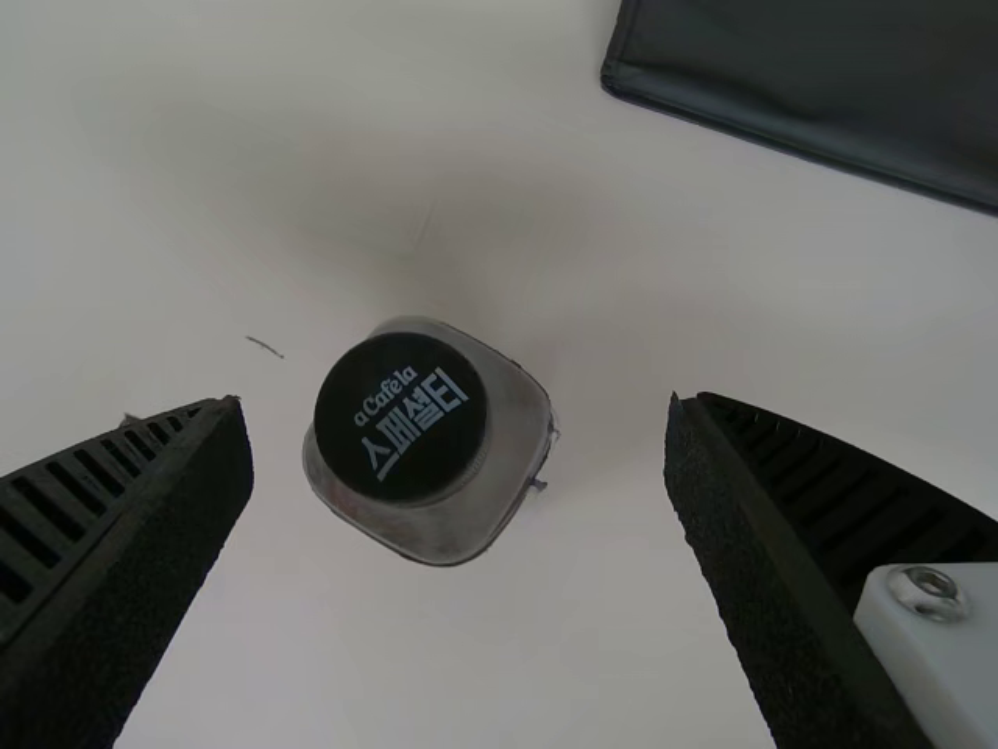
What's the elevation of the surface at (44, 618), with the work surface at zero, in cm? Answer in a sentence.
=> Relative to the work surface, the height of the surface at (44, 618) is 22.9 centimeters.
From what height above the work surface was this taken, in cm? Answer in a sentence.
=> The camera is 29.6 centimeters above the work surface.
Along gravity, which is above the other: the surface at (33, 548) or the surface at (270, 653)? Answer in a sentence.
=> The one that's higher is the surface at (33, 548).
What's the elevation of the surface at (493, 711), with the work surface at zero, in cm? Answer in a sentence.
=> Relative to the work surface, the height of the surface at (493, 711) is 0.0 centimeters.
